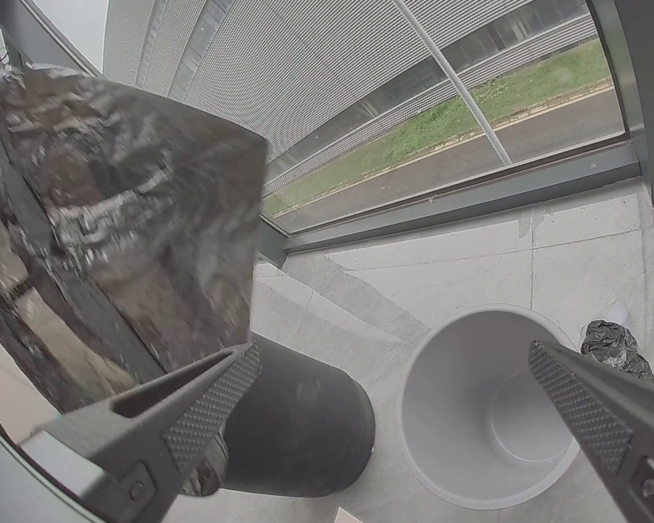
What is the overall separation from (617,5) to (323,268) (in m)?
1.126

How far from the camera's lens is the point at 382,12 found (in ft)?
1.308

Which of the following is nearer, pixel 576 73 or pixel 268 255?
pixel 576 73

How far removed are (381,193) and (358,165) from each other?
0.428ft

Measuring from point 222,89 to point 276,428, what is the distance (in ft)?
2.751

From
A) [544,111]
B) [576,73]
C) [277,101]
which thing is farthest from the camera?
[277,101]

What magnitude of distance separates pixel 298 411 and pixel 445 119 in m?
0.662

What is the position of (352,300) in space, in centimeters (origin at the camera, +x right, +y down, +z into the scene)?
(7.7, 12.5, 93.6)

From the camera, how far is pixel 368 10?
406mm

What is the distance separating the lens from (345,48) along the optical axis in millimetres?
499

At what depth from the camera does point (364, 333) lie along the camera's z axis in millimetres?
824

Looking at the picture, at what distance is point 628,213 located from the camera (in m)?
0.368

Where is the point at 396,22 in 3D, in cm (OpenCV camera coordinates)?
(11.1, -42.6, 40.7)

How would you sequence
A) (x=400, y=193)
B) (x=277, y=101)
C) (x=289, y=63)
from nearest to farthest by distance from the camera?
(x=289, y=63) < (x=277, y=101) < (x=400, y=193)

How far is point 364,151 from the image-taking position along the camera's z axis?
760 mm

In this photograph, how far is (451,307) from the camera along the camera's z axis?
2.092ft

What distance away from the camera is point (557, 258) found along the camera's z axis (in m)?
0.469

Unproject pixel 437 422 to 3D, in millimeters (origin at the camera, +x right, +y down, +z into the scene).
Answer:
(142, 230, 374)

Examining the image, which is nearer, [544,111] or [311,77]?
[544,111]

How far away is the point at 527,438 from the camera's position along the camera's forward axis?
1.246 ft

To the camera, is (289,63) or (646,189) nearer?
(646,189)

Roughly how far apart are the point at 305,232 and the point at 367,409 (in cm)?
88.2

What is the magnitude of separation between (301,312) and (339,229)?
34.8 centimetres
